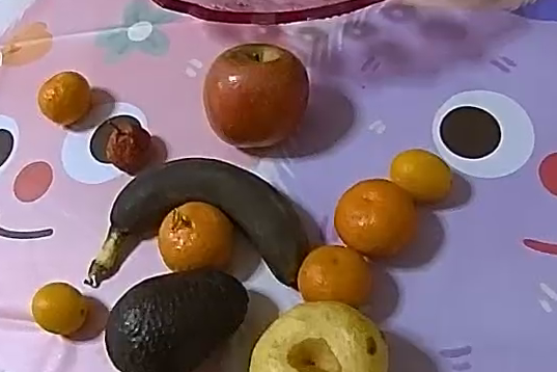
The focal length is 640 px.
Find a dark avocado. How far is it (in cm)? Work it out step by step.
Location: (171, 321)
Opposite edges: (115, 366), (229, 275)
Span in the image = √((229 − 115)² + (366 − 275)²) = 146 px
Actual span ≈ 7.9 cm
Depth = focal length × actual span / span in the image = 640 × 7.9 / 146 = 34.6 cm
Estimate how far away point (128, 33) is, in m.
0.478
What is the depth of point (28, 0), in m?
0.525
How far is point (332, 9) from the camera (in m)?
0.361
